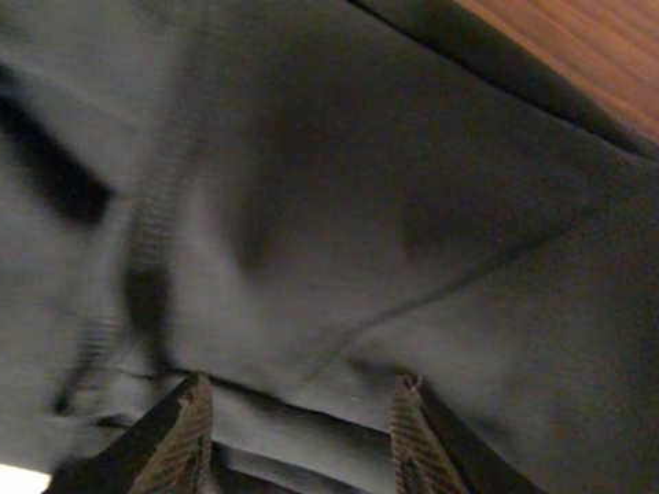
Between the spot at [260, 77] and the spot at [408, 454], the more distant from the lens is the spot at [260, 77].
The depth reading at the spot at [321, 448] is 0.171 m.
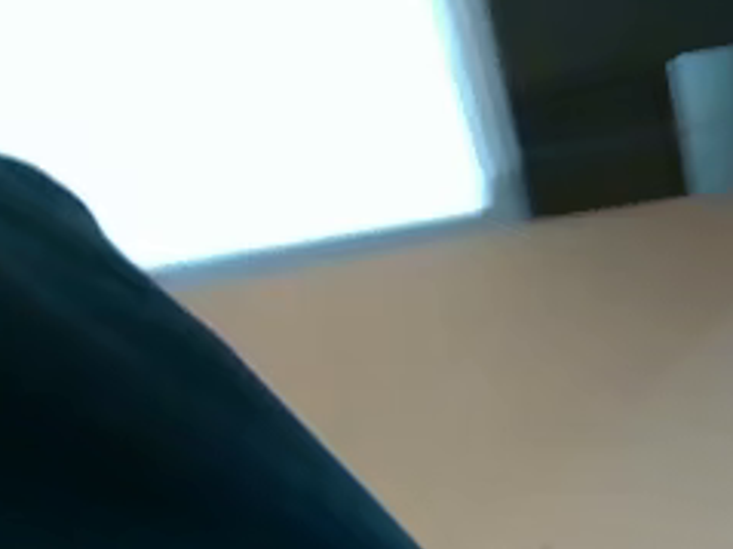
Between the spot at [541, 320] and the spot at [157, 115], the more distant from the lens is the spot at [541, 320].
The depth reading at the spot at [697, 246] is 0.868 m.
